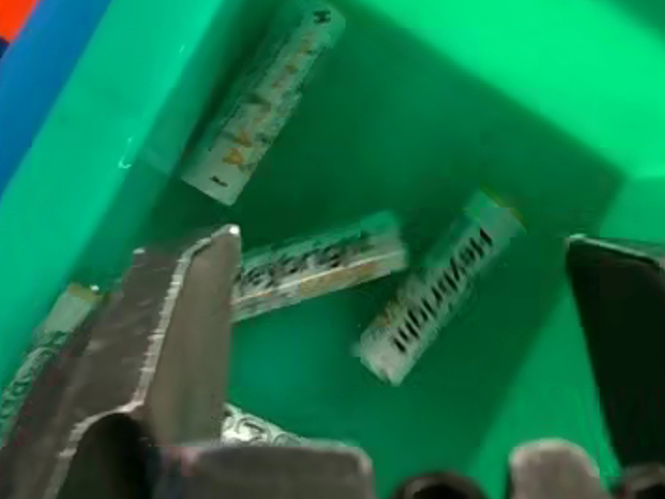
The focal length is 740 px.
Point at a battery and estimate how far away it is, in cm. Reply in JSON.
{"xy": [309, 27], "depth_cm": 16.9}
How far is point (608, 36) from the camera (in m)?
0.126
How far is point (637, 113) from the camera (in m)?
0.155
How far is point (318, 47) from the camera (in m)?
0.172
